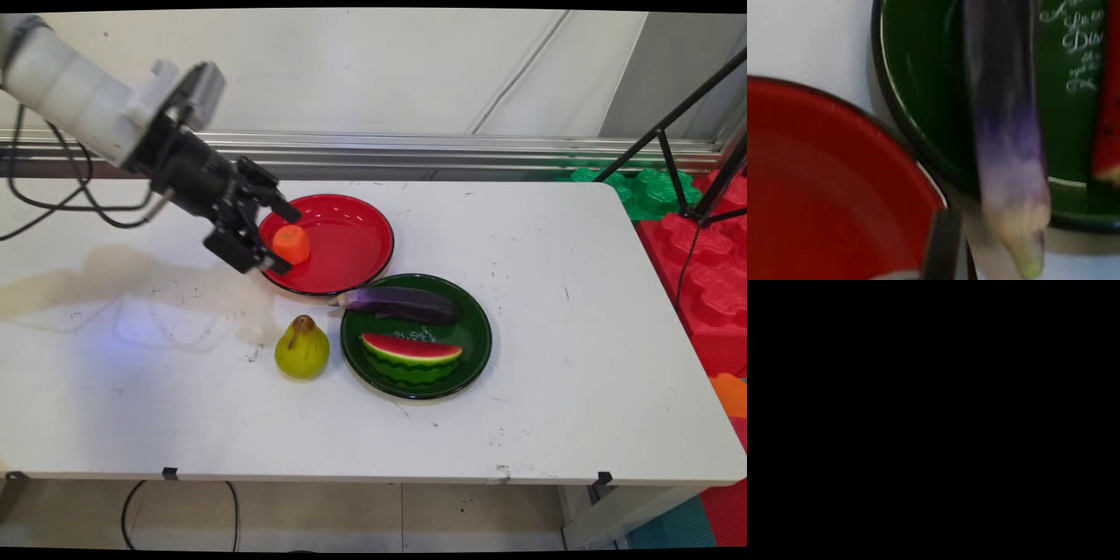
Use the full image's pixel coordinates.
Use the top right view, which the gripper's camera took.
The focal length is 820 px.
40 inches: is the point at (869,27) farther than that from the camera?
nope
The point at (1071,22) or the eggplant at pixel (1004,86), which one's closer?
eggplant at pixel (1004,86)
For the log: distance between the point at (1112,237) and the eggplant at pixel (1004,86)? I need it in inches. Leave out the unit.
3.5
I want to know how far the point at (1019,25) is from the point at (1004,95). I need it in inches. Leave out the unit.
1.5
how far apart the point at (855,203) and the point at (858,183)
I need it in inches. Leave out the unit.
0.4
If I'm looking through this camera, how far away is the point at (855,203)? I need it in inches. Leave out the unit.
15.3
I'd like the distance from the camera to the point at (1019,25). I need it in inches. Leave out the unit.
14.7
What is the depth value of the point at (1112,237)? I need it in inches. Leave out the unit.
15.1
